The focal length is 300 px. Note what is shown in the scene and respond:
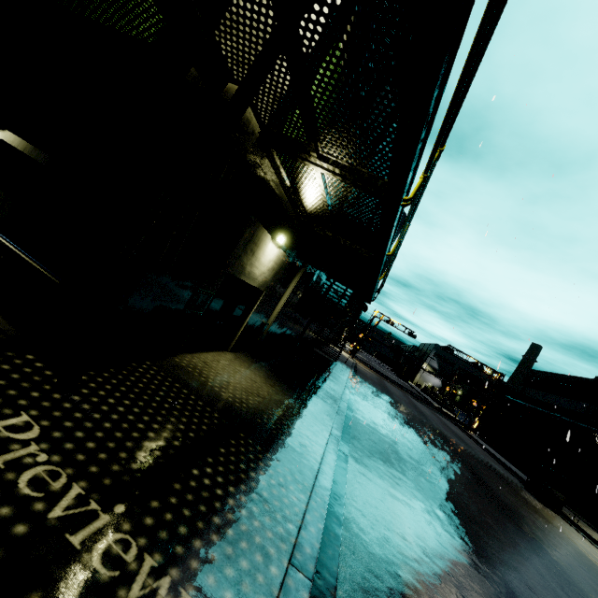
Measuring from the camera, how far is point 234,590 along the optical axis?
281cm

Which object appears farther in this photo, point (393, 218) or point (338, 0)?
point (338, 0)

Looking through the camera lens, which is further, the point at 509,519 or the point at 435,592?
the point at 509,519

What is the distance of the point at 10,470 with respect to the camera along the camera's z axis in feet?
8.82

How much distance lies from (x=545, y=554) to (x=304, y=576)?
38.7 feet

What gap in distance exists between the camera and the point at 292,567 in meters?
3.39

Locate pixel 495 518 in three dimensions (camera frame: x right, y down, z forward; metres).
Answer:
(7.03, 7.83, 10.68)

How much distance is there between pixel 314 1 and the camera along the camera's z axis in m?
2.68

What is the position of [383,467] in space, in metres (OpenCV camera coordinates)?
(2.55, 5.09, 9.03)

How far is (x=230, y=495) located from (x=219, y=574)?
42.1 inches

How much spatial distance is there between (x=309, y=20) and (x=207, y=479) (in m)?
5.37

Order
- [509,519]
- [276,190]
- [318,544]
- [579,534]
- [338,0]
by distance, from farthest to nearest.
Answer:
1. [579,534]
2. [509,519]
3. [276,190]
4. [338,0]
5. [318,544]

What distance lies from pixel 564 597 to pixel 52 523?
1171 centimetres

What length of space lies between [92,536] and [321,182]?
5.75 metres

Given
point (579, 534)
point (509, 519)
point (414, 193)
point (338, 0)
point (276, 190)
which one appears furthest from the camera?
point (579, 534)

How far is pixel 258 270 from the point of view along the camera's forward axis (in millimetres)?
8836

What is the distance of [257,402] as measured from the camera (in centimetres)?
748

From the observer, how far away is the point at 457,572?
5859 millimetres

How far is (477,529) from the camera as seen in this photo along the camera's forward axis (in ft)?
28.4

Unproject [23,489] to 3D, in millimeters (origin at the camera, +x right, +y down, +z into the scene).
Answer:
(-2400, 1658, 2607)

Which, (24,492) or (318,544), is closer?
(24,492)

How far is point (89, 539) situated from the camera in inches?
99.5

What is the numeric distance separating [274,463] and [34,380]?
378cm
